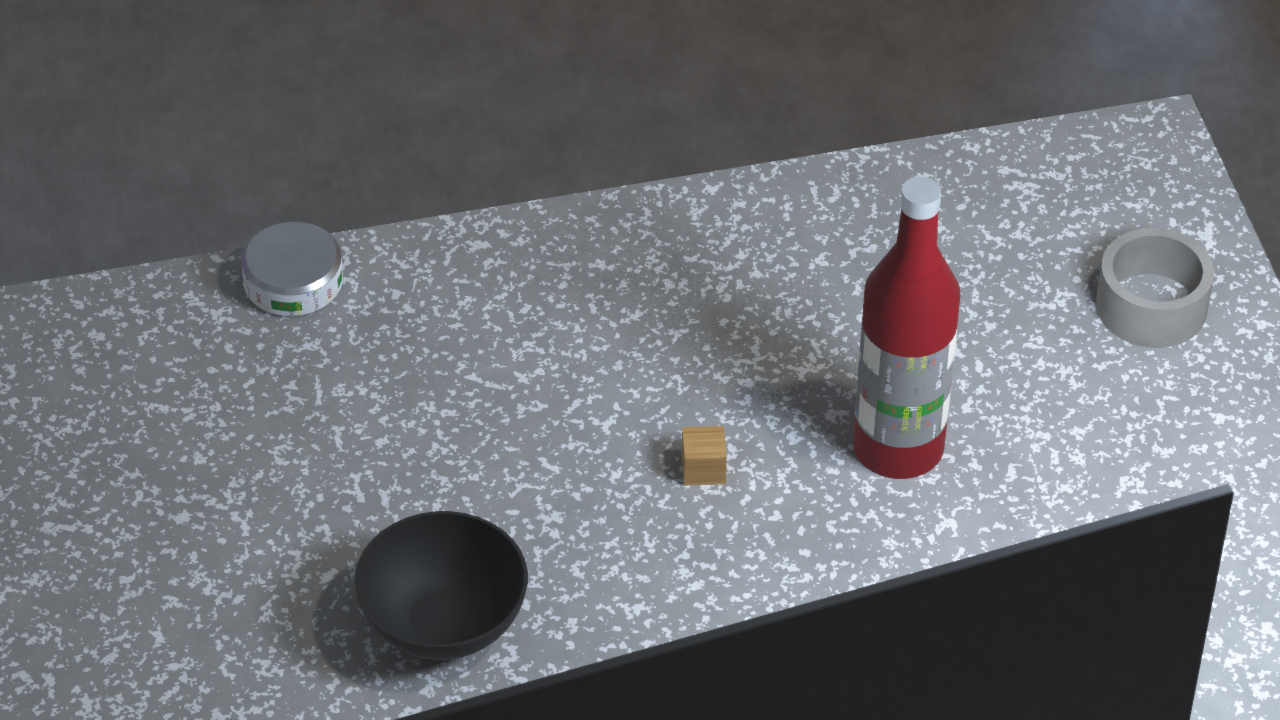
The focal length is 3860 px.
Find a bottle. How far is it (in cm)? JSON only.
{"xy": [907, 345], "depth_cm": 304.0}
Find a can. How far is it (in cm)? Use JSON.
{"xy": [292, 269], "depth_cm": 326.5}
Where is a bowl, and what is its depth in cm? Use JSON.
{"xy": [441, 584], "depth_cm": 308.0}
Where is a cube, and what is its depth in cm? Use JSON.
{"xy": [704, 455], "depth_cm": 313.3}
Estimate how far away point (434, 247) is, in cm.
333.1
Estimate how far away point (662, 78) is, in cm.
456.7
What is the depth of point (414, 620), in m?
3.057
